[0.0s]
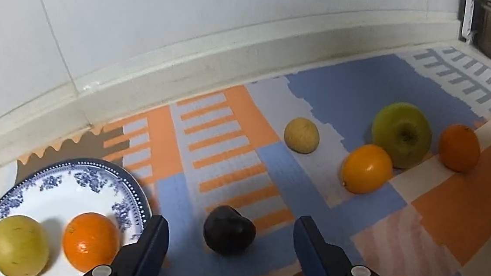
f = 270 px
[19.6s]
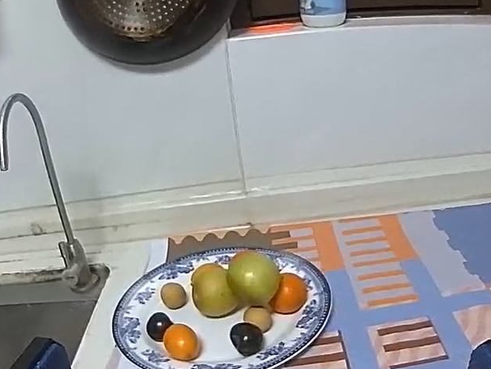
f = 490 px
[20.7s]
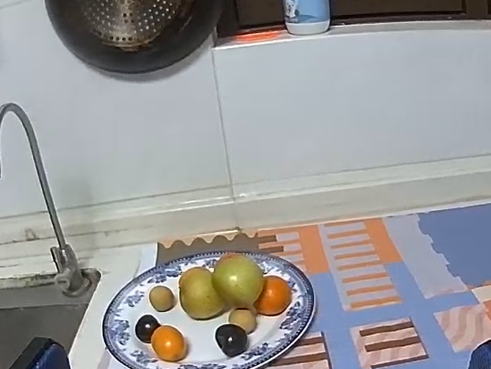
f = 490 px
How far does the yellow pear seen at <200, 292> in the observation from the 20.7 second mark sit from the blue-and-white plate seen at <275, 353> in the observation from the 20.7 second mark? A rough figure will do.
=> My estimate is 10cm.
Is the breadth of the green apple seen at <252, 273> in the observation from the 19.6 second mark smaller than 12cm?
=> yep
